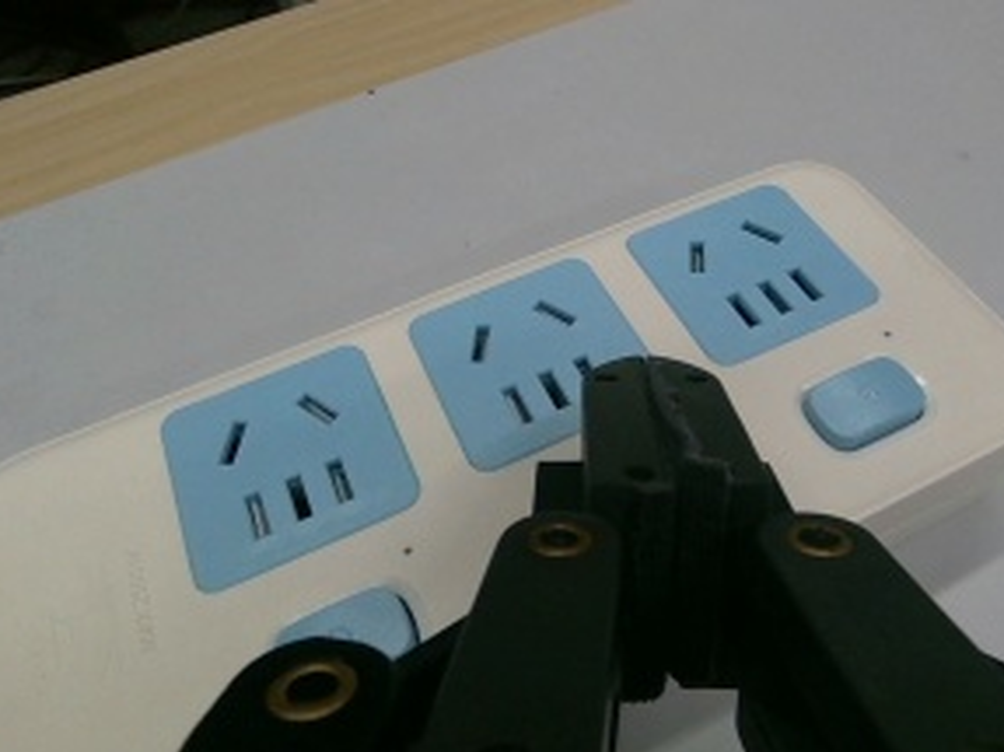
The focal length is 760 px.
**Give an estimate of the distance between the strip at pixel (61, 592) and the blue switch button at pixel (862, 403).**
Around 12.0 cm

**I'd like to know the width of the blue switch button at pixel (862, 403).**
Around 1.2 cm

